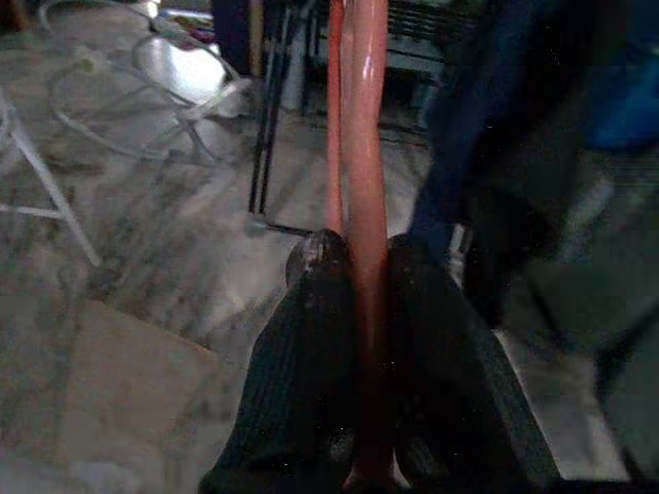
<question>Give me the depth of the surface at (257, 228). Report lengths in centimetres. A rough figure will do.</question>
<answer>Approximately 105 cm.</answer>
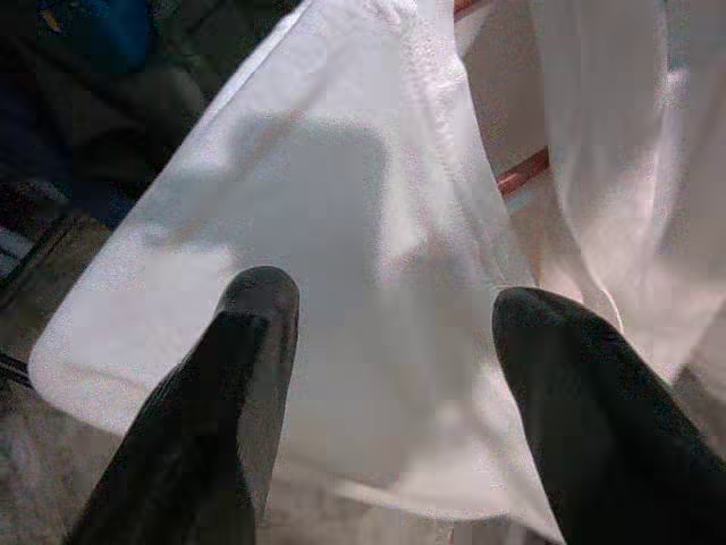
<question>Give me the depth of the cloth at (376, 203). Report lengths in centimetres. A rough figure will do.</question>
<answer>Approximately 16 cm.</answer>
